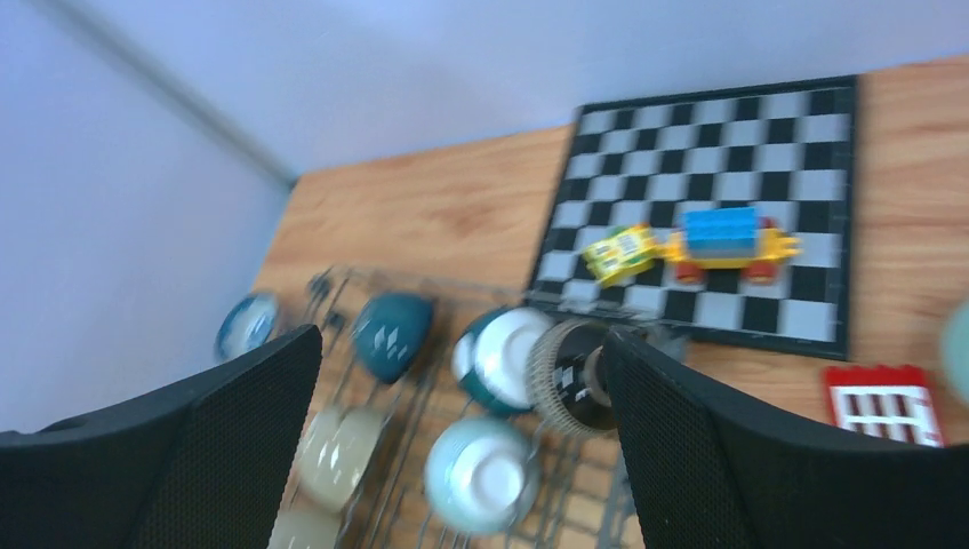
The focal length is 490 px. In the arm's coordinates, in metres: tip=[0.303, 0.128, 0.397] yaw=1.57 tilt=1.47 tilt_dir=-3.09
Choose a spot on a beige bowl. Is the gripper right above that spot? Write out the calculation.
Beige bowl: pixel (341, 437)
Spot straight below the gripper: (664, 505)
Gap right in the image: about -0.305 m
Gap up in the image: about 0.075 m
Image right, in the arm's axes = (cos(yaw), sin(yaw)) = (cos(1.57), sin(1.57)) = (0.001, 1.000)
Image up, in the arm's axes = (-sin(yaw), cos(yaw)) = (-1.000, 0.001)
Move = gap right * image right + gap up * image up = -0.305 * (0.001, 1.000) + 0.075 * (-1.000, 0.001) = (-0.075, -0.305) m
Target = tip + move = (0.303, 0.128) + (-0.075, -0.305) = (0.228, -0.177) m
Distance to move = sqrt((-0.075)^2 + (-0.305)^2) = 0.314 m
Lined up (within 0.02 m)? 0.314 >= 0.02, so no
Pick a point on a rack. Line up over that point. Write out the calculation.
Rack: pixel (583, 514)
Spot straight below the gripper: (664, 505)
Gap right in the image: about -0.076 m
Gap up in the image: about -0.001 m
Image right, in the arm's axes = (cos(yaw), sin(yaw)) = (cos(1.57), sin(1.57)) = (0.001, 1.000)
Image up, in the arm's axes = (-sin(yaw), cos(yaw)) = (-1.000, 0.001)
Move = gap right * image right + gap up * image up = -0.076 * (0.001, 1.000) + (-0.001) * (-1.000, 0.001) = (0.001, -0.076) m
Target = tip + move = (0.303, 0.128) + (0.001, -0.076) = (0.304, 0.052) m
Distance to move = sqrt(0.001^2 + (-0.076)^2) = 0.076 m
Already lined up (within 0.02 m)? 0.076 >= 0.02, so no
